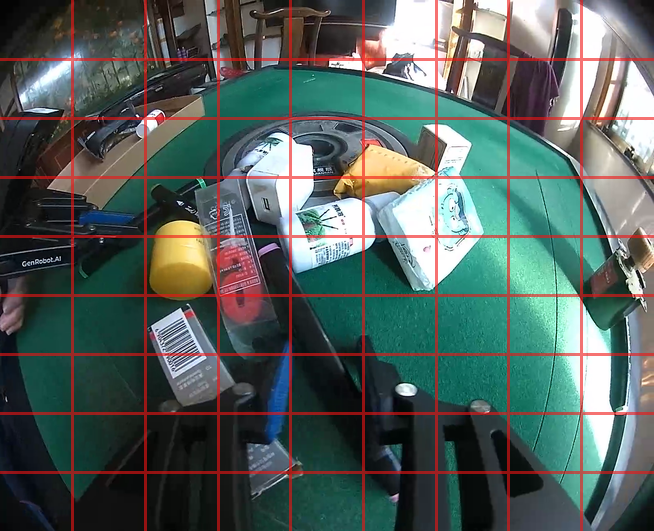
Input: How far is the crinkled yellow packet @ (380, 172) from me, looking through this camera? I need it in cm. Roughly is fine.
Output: 18 cm.
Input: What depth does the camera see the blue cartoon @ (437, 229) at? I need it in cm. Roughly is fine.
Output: 13 cm.
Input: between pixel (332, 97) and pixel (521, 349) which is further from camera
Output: Pixel (332, 97).
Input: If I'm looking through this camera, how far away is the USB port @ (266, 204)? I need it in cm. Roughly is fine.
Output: 16 cm.
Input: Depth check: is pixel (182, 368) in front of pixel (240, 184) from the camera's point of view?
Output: Yep.
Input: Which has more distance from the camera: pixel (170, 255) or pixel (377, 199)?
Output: Pixel (377, 199).
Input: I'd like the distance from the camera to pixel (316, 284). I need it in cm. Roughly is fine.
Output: 15 cm.
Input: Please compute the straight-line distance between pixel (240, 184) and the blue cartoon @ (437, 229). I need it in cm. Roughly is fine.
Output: 13 cm.
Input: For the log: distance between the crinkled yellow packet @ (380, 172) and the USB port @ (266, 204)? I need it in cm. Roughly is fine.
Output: 9 cm.
